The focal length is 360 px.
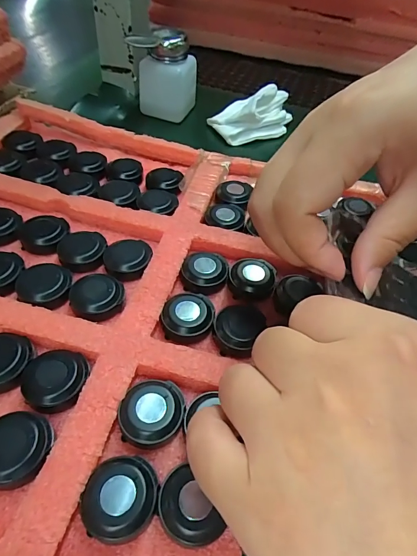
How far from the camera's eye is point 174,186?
0.283 metres

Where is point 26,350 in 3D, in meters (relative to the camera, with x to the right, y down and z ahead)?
(-0.092, 0.037, 0.183)

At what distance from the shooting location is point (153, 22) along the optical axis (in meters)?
0.569

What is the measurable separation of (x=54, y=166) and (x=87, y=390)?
0.194 meters

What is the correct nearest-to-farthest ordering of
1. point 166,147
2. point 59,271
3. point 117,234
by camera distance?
point 59,271
point 117,234
point 166,147

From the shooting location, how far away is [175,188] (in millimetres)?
285

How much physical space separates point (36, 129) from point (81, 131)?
0.048m

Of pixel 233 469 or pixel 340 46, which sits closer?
pixel 233 469

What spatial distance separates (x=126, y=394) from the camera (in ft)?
0.558

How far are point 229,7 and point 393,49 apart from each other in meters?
0.238

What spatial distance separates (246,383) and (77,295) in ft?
0.400

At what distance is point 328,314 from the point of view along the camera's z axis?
122 mm

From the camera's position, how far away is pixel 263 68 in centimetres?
52.8

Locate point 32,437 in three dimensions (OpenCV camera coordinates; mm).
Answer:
(-75, 68, 153)

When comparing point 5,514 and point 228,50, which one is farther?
point 228,50

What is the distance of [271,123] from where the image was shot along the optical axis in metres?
0.388

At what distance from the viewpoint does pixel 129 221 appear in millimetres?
251

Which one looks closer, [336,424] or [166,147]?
[336,424]

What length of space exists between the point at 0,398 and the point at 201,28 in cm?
57.9

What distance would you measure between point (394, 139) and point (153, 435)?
0.156 meters

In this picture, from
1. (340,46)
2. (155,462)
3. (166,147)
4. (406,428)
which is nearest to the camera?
(406,428)

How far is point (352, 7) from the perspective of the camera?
1.587 feet

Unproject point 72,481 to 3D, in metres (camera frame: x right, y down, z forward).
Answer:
(-0.054, 0.082, 0.144)
